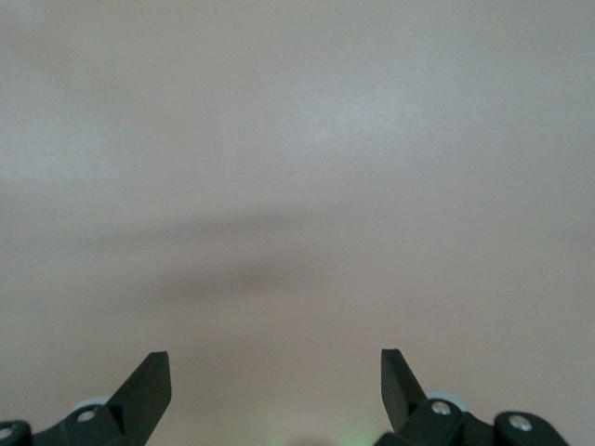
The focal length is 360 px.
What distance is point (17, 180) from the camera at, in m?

The range from the camera to point (17, 180) is 0.608 metres.

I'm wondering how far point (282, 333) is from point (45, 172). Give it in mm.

The segment joining point (45, 172) and point (282, 333) has a length of 495 millimetres.

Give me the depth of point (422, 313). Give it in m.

In camera coordinates, point (422, 313) has a depth of 0.643 metres.

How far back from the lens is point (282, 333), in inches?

Relative to the camera, point (282, 333) sits at a depth of 25.8 inches.

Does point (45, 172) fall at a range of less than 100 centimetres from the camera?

yes

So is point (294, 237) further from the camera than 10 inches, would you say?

yes

